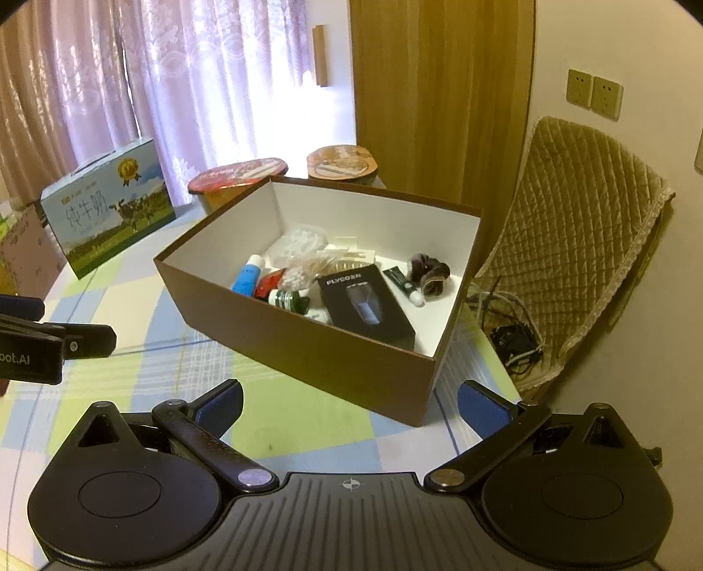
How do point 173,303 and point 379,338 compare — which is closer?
point 379,338

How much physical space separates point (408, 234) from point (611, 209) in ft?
1.524

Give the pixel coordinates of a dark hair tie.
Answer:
[429,270]

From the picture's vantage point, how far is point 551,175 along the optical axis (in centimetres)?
64.2

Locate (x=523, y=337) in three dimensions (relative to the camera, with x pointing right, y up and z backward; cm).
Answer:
(45.0, -9.1, -75.0)

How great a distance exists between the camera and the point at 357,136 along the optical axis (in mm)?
693

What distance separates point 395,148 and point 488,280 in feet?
1.633

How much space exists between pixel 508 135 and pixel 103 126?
63.66 inches

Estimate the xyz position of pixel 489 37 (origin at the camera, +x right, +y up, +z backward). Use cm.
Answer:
(34.7, 65.3, -55.1)

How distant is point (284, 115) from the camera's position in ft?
4.142

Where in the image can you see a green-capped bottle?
(287, 300)

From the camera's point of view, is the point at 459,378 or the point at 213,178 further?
the point at 213,178

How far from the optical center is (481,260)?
40.94 inches

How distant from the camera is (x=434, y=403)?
1.053ft

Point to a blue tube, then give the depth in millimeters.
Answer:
[248, 275], 452 millimeters

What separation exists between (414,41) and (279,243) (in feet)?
1.821

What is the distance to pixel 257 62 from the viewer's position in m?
1.073

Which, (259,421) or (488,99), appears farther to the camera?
(488,99)

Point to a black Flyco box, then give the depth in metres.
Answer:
(367, 305), 0.367 metres

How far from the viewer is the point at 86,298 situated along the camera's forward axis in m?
0.477

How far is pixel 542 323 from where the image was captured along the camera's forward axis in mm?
757
